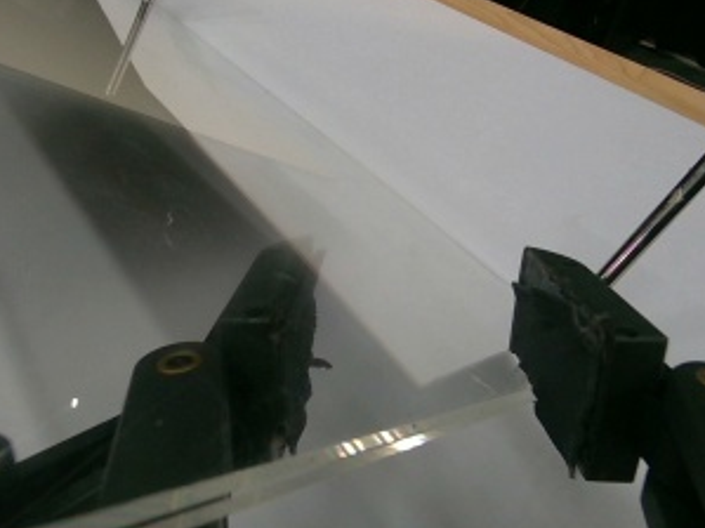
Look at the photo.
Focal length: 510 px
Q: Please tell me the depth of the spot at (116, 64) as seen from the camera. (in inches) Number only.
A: 11.0
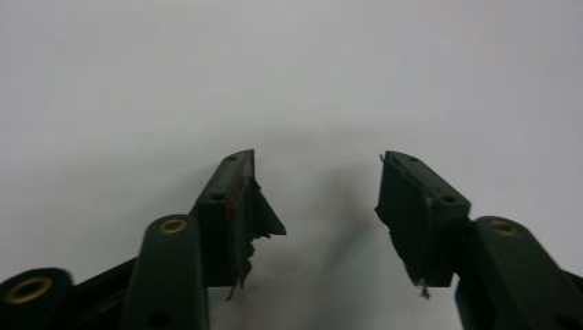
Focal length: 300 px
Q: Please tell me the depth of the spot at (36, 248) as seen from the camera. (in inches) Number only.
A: 4.3
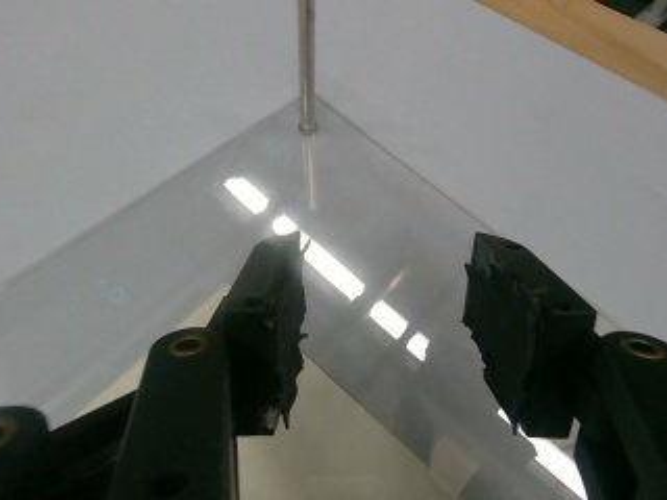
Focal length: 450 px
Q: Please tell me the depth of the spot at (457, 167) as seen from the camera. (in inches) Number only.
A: 7.6
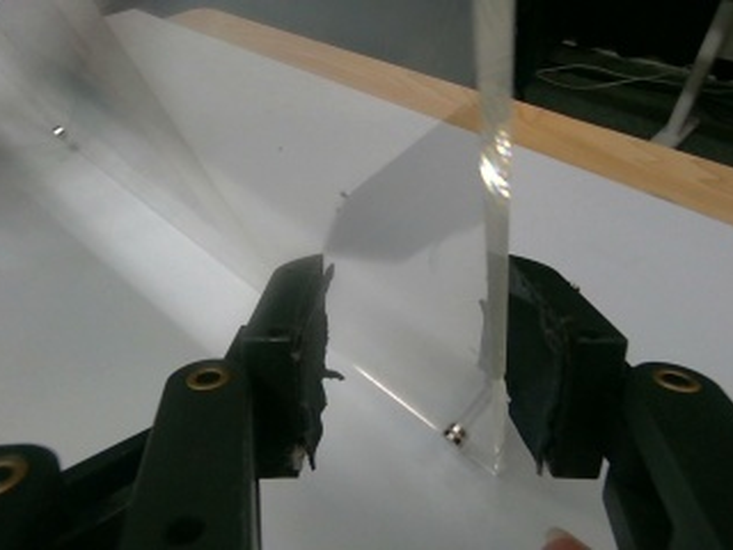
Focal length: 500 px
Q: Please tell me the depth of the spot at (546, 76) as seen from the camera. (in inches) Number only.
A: 74.0
